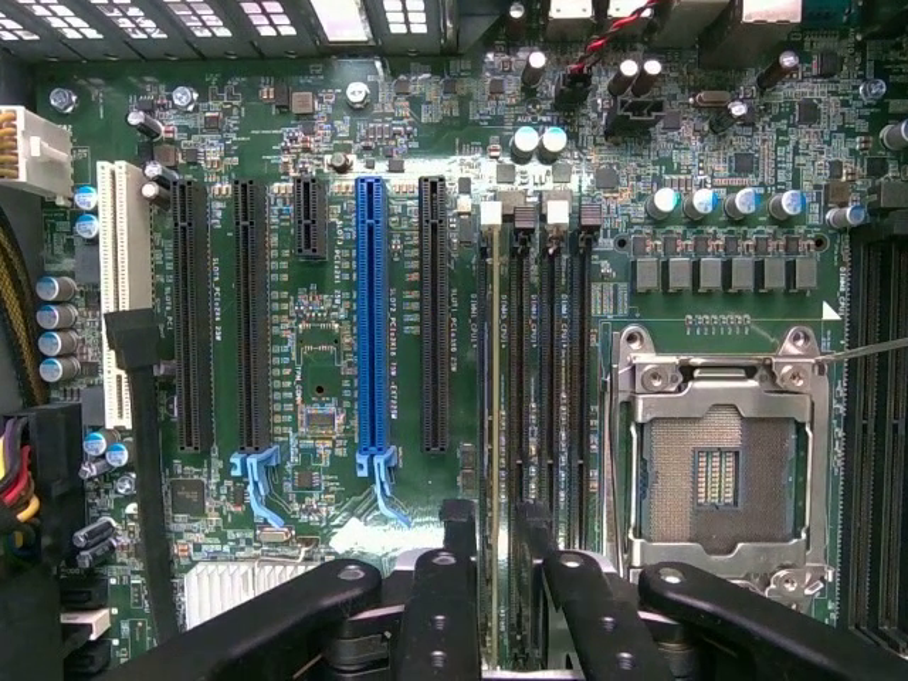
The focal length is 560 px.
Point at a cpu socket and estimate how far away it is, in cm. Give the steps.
Location: (727, 457)
Endpoints: (619, 466), (827, 466)
Apparent span = 827 − 619 = 208 px
Physical span ≈ 7.1 cm
Depth = focal length × physical span / apparent span = 560 × 7.1 / 208 = 19.1 cm
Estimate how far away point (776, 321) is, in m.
0.188
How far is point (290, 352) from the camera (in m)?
0.192
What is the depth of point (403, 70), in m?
0.187
